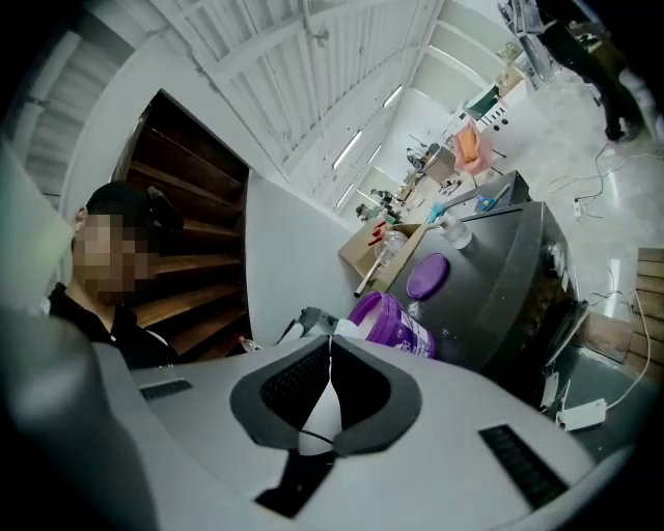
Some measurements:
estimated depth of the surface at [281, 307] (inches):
64
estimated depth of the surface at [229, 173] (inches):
53
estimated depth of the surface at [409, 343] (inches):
10
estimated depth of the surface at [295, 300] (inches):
64
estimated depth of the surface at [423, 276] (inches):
18
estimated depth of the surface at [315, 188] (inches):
152
